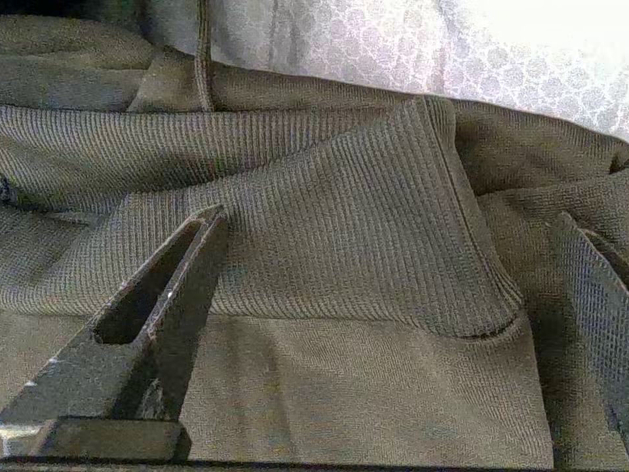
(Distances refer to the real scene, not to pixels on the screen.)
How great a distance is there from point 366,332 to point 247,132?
7.6cm

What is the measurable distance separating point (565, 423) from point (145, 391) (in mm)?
112

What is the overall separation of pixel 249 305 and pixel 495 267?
0.069 metres

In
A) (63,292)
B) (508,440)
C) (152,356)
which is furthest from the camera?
(63,292)

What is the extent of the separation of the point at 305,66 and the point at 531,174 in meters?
0.096

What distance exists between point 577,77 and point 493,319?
0.305 ft

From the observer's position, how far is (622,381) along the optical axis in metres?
0.079

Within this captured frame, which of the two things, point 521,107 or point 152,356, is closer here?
point 152,356

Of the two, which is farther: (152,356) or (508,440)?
(508,440)

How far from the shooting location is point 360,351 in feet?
0.471

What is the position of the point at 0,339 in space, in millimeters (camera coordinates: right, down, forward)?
(-119, 40, 172)

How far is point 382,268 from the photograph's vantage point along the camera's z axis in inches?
4.43

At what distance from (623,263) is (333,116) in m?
0.089

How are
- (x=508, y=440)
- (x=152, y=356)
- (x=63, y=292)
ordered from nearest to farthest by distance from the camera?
(x=152, y=356) < (x=508, y=440) < (x=63, y=292)

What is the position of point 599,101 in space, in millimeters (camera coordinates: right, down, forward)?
(97, -46, 134)

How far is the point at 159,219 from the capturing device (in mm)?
134

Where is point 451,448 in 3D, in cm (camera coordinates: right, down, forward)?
(4.5, 6.9, 13.4)

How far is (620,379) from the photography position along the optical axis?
80 mm

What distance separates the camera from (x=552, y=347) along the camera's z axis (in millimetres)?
116

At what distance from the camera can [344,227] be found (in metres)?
0.116

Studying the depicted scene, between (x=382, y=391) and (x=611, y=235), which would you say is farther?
(x=382, y=391)

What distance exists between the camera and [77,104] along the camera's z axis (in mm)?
165

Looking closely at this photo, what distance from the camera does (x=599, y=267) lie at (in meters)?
0.087
